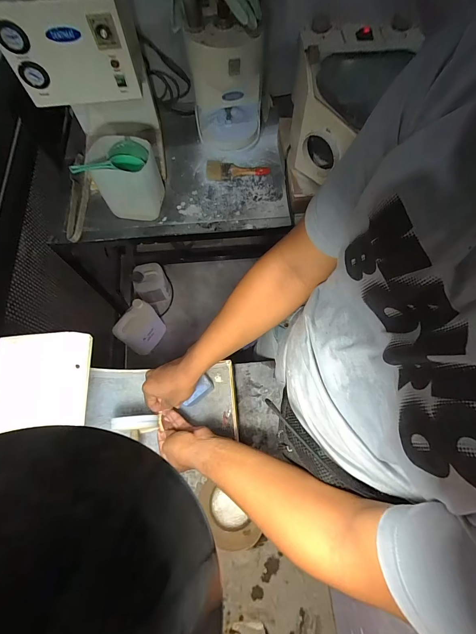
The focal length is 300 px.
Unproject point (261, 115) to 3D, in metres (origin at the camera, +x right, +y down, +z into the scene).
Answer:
(0.077, -0.661, 0.963)

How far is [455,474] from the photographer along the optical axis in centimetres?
20.7

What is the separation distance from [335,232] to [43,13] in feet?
2.147

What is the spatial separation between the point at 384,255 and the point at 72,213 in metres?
0.871

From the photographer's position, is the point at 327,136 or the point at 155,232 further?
the point at 155,232

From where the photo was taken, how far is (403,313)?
0.846ft

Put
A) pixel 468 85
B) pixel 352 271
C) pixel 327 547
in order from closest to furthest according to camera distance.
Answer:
pixel 468 85 → pixel 352 271 → pixel 327 547

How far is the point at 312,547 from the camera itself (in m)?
0.334

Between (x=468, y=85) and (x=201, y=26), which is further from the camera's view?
(x=201, y=26)

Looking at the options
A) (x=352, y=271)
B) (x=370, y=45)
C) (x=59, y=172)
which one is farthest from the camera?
(x=59, y=172)

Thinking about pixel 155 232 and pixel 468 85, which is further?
pixel 155 232

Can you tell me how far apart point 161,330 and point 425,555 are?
1.328 meters

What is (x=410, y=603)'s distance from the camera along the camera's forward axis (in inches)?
9.42

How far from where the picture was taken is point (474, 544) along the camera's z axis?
0.205m

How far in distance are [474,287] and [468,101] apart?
121mm

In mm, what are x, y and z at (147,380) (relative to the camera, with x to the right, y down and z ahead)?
(-160, 111, 552)

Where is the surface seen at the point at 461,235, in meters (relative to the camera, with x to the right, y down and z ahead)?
(0.148, -0.054, 0.194)

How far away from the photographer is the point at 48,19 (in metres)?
0.536

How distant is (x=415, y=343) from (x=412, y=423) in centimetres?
6.4

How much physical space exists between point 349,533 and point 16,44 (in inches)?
37.52

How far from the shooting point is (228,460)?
458 mm

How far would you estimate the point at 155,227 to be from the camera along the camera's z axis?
0.869 meters

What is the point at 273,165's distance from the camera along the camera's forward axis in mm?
944
